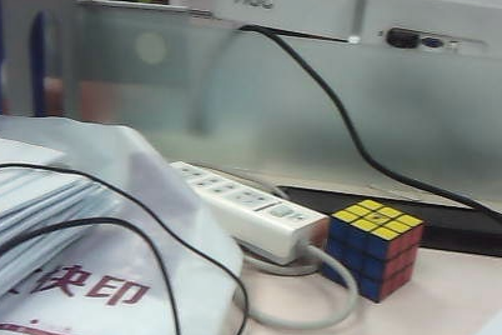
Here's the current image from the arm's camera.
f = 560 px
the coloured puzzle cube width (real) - 7.5 centimeters
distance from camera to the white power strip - 49.5 centimeters
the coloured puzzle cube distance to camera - 44.1 centimeters
